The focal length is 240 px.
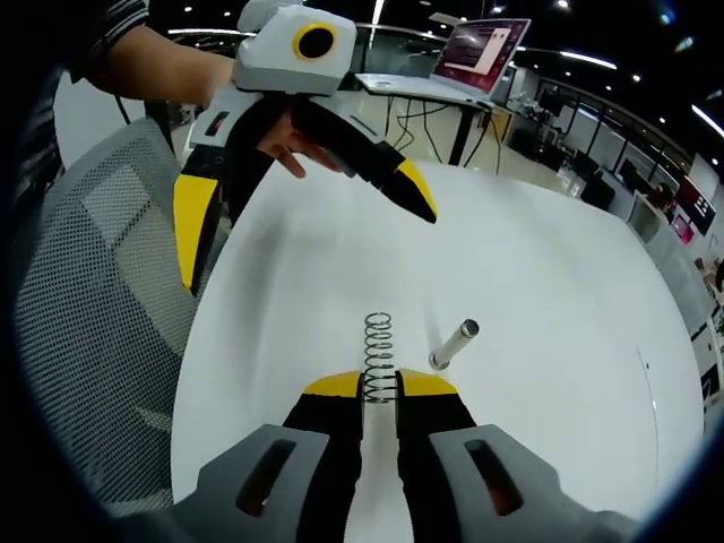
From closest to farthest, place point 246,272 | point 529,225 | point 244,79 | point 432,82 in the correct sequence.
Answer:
point 244,79 < point 246,272 < point 529,225 < point 432,82

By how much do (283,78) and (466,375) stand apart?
251 millimetres

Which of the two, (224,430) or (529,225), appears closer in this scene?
(224,430)

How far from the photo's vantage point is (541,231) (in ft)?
1.095

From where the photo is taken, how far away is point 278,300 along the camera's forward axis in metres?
0.195

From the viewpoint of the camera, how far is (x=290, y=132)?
6.73 inches

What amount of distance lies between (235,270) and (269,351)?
0.095m

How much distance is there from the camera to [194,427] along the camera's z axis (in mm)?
108

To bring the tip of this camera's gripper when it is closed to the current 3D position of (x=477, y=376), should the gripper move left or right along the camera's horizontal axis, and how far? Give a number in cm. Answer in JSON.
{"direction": "right", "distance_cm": 8.2}

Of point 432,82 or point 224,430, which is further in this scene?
point 432,82

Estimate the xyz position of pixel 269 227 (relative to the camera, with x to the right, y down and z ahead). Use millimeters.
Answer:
(-116, -47, 256)

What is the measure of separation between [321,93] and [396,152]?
7.4 cm

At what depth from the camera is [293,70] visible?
0.108 m

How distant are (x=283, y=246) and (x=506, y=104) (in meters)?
5.496

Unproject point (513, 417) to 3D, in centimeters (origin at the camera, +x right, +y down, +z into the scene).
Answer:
(11.4, 12.0, 14.0)

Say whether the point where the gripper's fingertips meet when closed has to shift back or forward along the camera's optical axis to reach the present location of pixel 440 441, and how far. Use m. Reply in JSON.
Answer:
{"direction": "back", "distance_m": 0.074}

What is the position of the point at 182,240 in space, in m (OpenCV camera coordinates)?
(-0.073, -0.011, 0.072)

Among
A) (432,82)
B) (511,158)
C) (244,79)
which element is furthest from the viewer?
(511,158)

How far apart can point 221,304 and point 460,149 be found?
2.432 ft

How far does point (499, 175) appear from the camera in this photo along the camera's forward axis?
47.0 cm

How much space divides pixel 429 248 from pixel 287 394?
0.667ft

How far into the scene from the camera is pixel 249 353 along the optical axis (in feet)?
0.521

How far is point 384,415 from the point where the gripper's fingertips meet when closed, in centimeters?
4.2

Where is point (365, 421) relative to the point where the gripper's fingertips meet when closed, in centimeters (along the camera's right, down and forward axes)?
(-0.7, 4.1, 1.2)

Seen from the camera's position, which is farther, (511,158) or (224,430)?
(511,158)

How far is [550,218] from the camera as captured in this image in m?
0.375

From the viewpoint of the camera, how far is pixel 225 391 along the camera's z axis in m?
0.134
